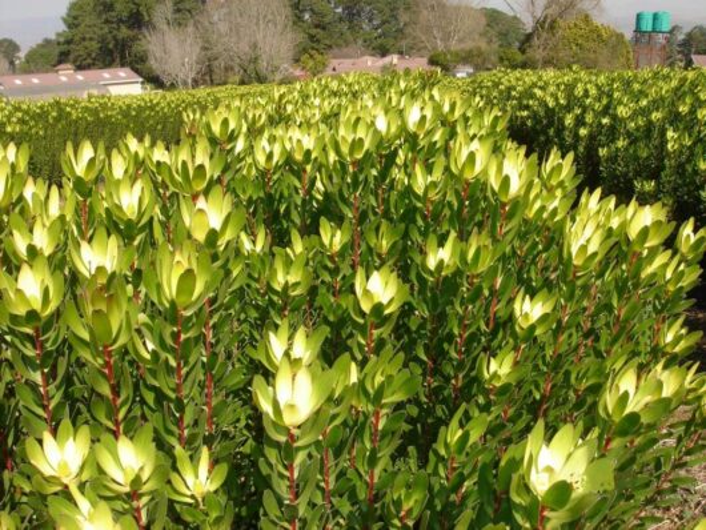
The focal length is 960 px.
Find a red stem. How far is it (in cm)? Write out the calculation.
Position in the image: (180, 380)
Opposite edges: (177, 309), (183, 446)
Span in the image = √((183 − 177)² + (446 − 309)²) = 137 px
True span ≈ 15.6 cm
Distance = focal length × true span ÷ span in the image = 960 × 15.6 ÷ 137 = 109.3 cm
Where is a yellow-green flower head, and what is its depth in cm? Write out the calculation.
Position in the image: (565, 466)
Opposite edges: (526, 448), (612, 488)
Span in the image = √((612 − 526)² + (488 − 448)²) = 95 px
True span ≈ 10.4 cm
Distance = focal length × true span ÷ span in the image = 960 × 10.4 ÷ 95 = 105.1 cm
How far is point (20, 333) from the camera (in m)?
1.091
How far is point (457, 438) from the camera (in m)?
1.094
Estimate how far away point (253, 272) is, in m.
1.137
